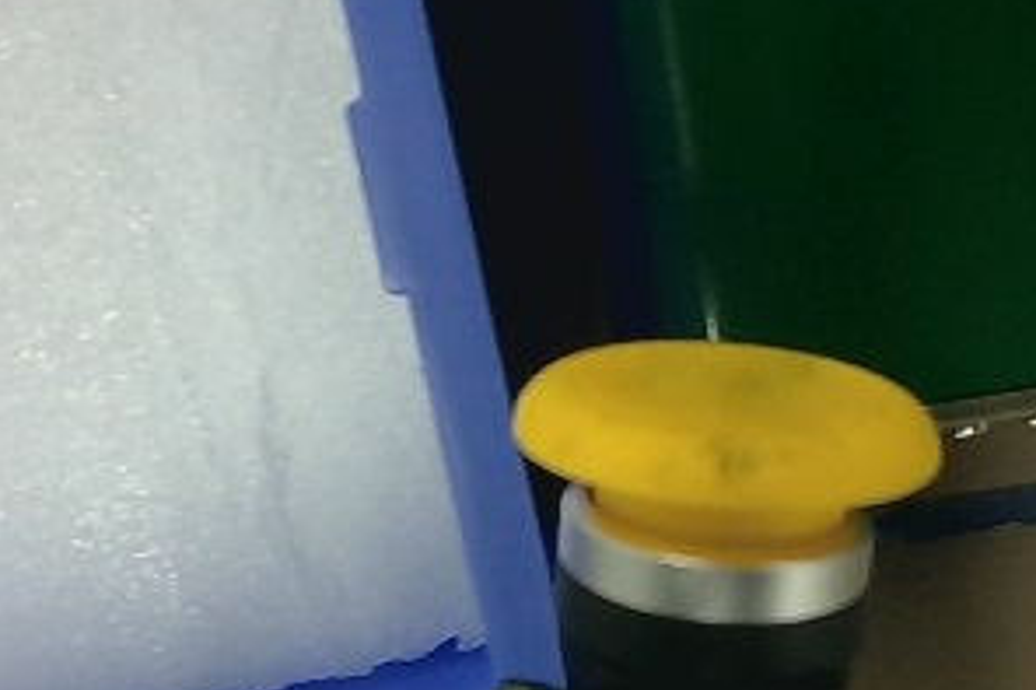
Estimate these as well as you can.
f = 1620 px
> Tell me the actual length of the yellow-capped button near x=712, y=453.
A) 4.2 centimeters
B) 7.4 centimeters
A
